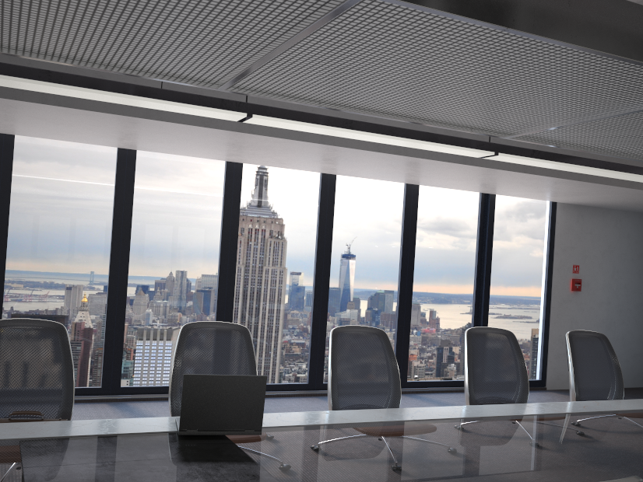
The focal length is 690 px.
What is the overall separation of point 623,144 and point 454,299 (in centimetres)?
511

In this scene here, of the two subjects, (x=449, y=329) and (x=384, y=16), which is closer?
(x=384, y=16)

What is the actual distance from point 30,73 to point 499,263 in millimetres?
6623

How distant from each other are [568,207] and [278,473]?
26.0 feet

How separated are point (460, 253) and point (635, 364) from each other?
3.47m

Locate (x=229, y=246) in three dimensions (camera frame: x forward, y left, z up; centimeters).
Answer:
(752, 101, -6)

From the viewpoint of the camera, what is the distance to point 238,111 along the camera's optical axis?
14.5 ft

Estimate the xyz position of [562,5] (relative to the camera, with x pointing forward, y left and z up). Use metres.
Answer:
(2.20, -0.76, 0.74)

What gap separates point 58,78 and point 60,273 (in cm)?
328

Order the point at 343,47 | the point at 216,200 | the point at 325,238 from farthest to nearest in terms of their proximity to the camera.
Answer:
the point at 325,238
the point at 216,200
the point at 343,47

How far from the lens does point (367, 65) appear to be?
105 inches

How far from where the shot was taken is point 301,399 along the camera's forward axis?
25.0 feet

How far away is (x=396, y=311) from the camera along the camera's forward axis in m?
8.45

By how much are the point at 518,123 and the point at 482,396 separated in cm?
197

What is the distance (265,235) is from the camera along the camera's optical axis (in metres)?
7.72

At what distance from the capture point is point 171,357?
23.8ft

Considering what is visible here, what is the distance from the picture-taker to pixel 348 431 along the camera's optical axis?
3.28 m

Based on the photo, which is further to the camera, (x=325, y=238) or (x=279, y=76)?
(x=325, y=238)

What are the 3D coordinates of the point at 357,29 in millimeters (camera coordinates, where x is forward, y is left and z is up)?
(2262, -118, 689)

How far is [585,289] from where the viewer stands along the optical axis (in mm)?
9652

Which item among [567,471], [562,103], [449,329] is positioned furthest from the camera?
[449,329]

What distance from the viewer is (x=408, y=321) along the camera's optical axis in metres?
8.51

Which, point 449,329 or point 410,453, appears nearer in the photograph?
point 410,453
